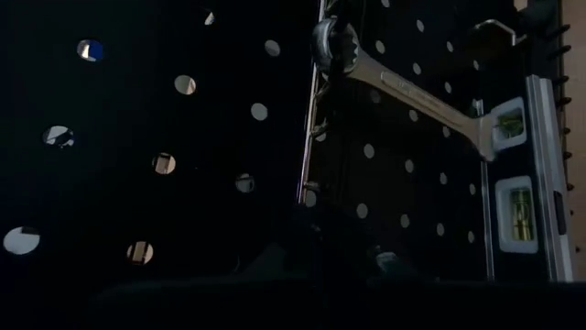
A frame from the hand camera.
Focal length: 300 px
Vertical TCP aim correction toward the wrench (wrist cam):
up
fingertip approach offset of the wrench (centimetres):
4.6
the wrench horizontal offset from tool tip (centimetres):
2.2 right
